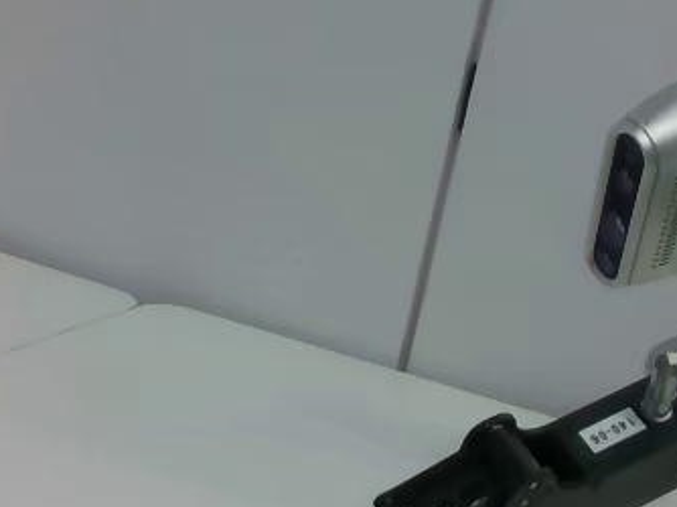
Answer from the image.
**Question:** I'm checking: the spot at (76, 136) further than 0.4 m from the camera? Reply YES or NO.
**Answer:** YES

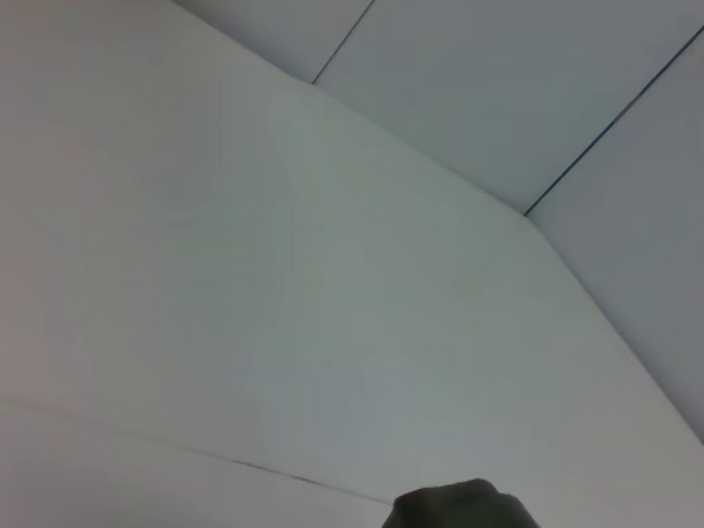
**Question:** I'm checking: the spot at (348, 157) further than 1.8 m from the camera? Reply YES or NO.
**Answer:** NO

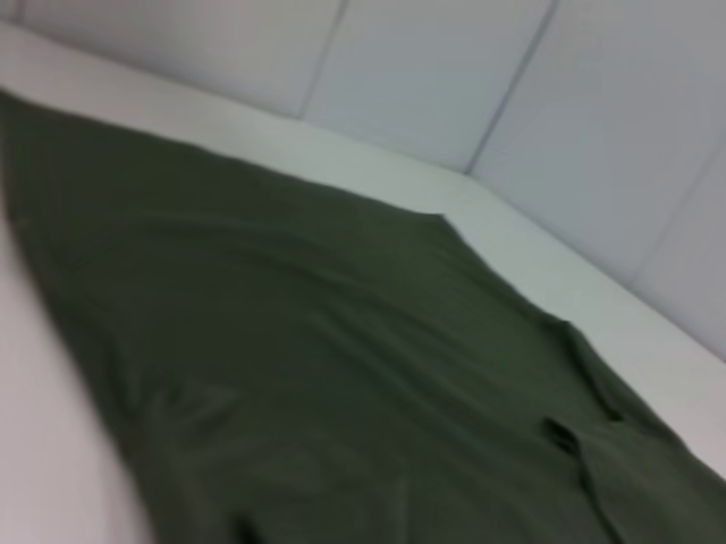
**Question:** I'm checking: the spot at (210, 20) further than 2 m from the camera? Reply YES or NO.
**Answer:** NO

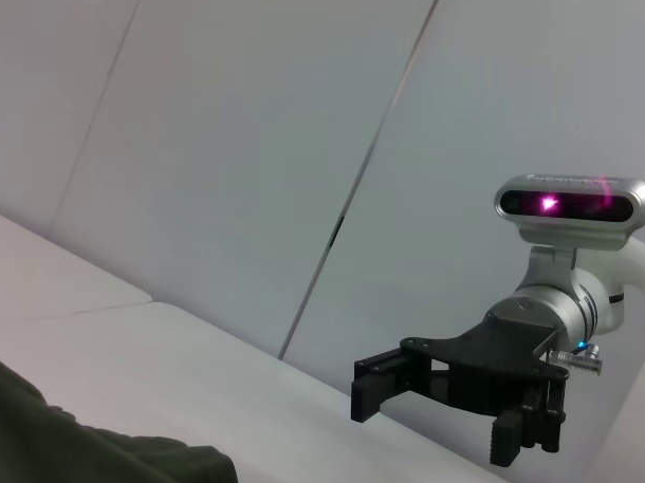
**Question:** I'm checking: the spot at (250, 66) further than 0.4 m from the camera? Reply YES or NO.
**Answer:** YES

